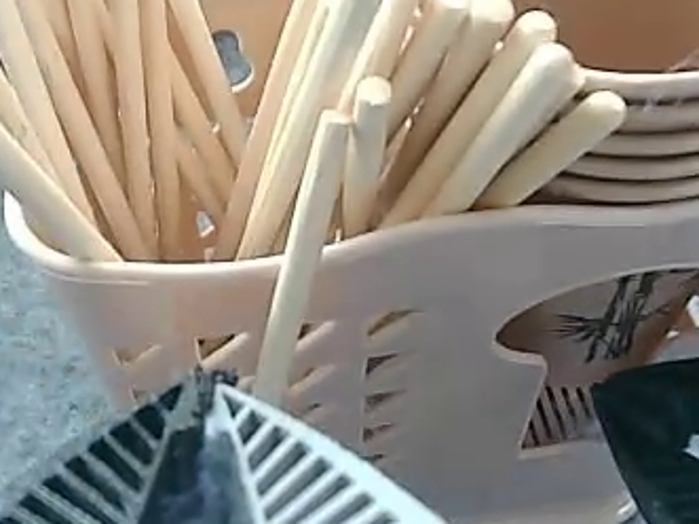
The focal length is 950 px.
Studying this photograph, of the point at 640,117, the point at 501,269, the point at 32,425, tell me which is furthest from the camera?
the point at 32,425

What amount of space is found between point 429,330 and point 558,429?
74mm

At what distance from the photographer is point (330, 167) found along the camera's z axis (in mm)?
131

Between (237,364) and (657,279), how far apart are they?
0.256 ft

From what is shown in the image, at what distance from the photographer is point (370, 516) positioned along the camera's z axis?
0.102 meters

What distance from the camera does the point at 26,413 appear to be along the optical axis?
0.304 metres

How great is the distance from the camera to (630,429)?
0.568ft

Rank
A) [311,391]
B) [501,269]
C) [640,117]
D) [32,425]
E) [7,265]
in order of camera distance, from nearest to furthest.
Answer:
[640,117] < [501,269] < [311,391] < [32,425] < [7,265]

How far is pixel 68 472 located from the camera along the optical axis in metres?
0.106

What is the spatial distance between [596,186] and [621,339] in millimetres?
64

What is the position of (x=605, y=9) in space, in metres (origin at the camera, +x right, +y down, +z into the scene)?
(0.051, -0.051, 0.198)

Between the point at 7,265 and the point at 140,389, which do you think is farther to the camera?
the point at 7,265

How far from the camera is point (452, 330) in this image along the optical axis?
17.7 centimetres

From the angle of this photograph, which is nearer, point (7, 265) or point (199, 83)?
point (199, 83)

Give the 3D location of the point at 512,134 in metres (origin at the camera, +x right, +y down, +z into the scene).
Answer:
(0.022, -0.018, 0.134)

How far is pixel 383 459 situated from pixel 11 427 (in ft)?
0.460

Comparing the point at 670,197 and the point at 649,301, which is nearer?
the point at 670,197

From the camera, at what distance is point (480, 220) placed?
14.7 centimetres

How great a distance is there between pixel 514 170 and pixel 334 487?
0.190 ft

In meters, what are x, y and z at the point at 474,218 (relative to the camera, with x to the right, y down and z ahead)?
(0.019, -0.007, 0.147)

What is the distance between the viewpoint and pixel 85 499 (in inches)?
4.02

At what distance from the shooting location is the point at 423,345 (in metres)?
0.180
